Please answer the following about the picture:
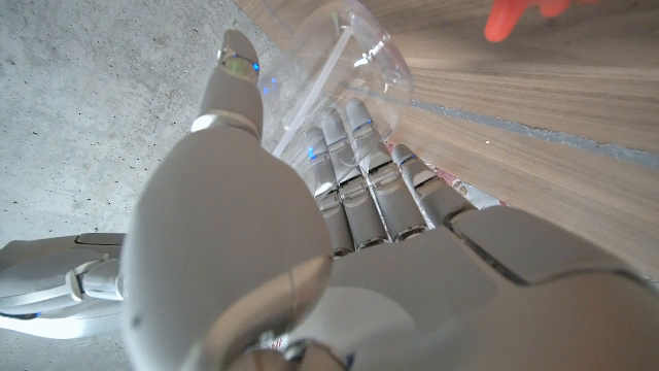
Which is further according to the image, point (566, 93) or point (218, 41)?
point (218, 41)

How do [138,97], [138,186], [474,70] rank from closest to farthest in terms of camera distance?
1. [474,70]
2. [138,97]
3. [138,186]

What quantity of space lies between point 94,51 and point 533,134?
32.74 inches

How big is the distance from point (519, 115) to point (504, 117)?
0.68 inches

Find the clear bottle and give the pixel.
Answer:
[345,56]

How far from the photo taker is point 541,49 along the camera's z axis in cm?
14.6

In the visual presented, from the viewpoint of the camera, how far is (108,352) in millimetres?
885

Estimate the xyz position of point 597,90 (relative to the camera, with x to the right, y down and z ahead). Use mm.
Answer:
(170, -58, 143)

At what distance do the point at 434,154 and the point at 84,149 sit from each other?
86.5 cm

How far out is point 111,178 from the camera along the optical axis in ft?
2.133

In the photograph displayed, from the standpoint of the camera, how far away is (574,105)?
6.43 inches

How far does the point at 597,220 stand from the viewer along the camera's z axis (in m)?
0.263

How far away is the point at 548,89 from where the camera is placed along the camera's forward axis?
166 mm

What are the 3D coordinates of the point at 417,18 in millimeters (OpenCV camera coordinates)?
(80, -137, 197)

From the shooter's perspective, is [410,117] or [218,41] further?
[218,41]

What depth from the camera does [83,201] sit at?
0.648m

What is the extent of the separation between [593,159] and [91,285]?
15.05 inches

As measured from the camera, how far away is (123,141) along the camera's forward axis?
24.55 inches

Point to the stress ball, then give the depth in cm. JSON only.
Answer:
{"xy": [515, 15], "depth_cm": 8.5}
